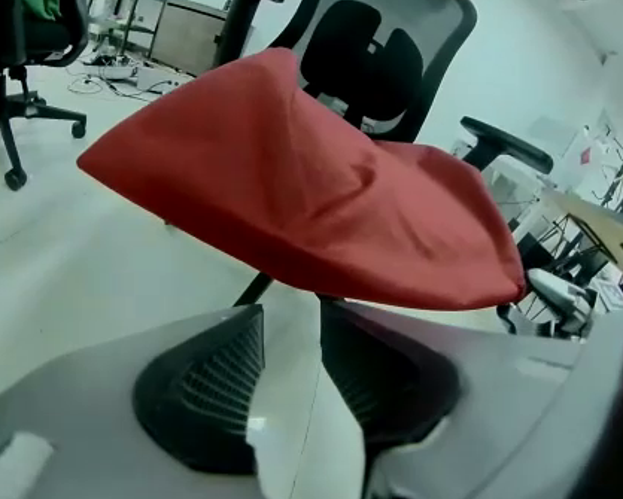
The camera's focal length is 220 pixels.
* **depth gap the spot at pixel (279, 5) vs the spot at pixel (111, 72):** 44.2 centimetres.
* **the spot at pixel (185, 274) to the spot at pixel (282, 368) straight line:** 29.9 centimetres.
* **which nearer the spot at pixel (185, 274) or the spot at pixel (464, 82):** The spot at pixel (185, 274).
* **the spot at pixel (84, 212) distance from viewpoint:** 39.9 centimetres.
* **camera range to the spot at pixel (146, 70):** 87.3 centimetres.
